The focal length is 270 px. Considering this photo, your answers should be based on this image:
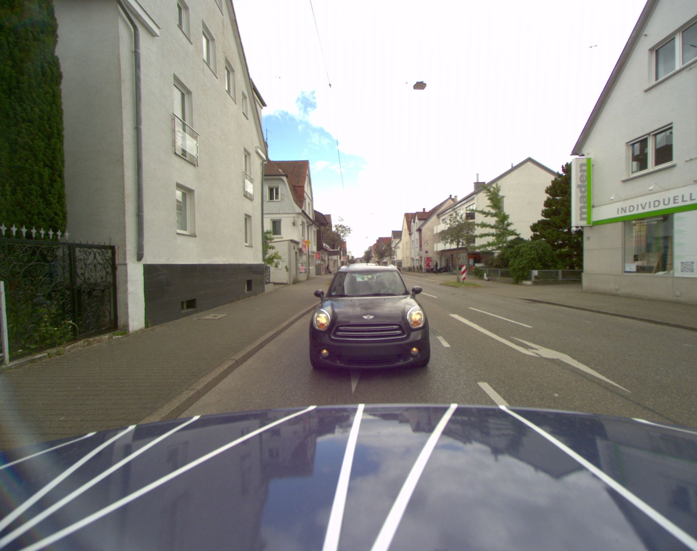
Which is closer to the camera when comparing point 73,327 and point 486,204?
point 73,327

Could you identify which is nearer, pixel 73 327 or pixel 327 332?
pixel 327 332

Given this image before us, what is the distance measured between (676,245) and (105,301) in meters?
16.4

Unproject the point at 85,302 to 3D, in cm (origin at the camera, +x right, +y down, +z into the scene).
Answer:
(-495, 50, 547)

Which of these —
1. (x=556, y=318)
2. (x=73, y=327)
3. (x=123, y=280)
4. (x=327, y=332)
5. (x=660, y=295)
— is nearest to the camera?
(x=327, y=332)

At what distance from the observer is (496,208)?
25028 mm

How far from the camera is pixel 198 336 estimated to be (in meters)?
6.49

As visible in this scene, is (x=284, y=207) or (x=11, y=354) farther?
(x=284, y=207)

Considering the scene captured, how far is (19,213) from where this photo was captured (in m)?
4.52

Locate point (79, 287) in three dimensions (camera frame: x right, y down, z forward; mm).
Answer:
(-5438, 236, 5880)

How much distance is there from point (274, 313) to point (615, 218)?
46.3 ft

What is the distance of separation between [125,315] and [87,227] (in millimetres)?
1942

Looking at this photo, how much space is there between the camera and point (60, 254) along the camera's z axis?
16.2ft

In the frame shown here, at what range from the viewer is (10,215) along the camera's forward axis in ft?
14.7

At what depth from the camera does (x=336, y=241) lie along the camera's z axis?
2294 cm

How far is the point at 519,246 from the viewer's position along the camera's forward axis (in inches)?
745

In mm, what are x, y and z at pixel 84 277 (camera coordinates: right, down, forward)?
(-5258, 29, 5786)

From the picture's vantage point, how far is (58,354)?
4884 mm

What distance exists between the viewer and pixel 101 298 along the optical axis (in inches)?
230

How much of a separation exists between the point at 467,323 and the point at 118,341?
8.14m

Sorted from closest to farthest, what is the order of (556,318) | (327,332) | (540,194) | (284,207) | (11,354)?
(327,332), (11,354), (556,318), (284,207), (540,194)

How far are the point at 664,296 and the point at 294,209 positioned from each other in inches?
876

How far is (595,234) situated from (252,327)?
579 inches
